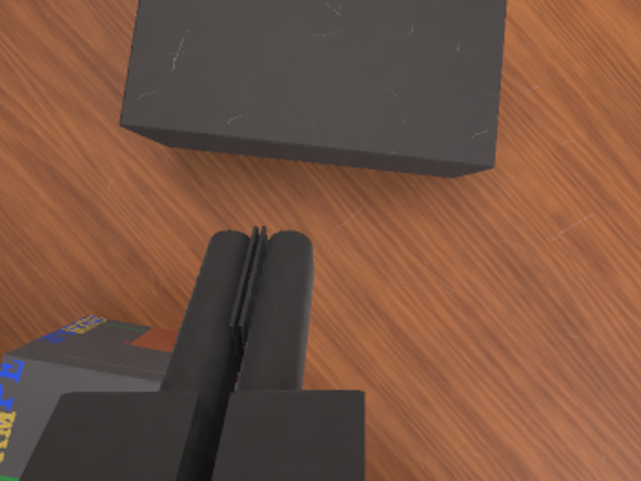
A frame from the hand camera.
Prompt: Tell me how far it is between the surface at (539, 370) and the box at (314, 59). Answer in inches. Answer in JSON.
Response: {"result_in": 7.2}

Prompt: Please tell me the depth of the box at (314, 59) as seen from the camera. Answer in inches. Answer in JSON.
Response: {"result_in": 7.4}

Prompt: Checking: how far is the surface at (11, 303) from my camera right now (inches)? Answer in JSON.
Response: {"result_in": 10.1}

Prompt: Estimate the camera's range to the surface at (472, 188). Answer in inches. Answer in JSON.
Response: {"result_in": 10.0}

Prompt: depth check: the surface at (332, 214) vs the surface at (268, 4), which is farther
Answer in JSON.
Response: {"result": "surface at (332, 214)"}

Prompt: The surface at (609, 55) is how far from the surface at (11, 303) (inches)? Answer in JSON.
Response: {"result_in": 12.0}

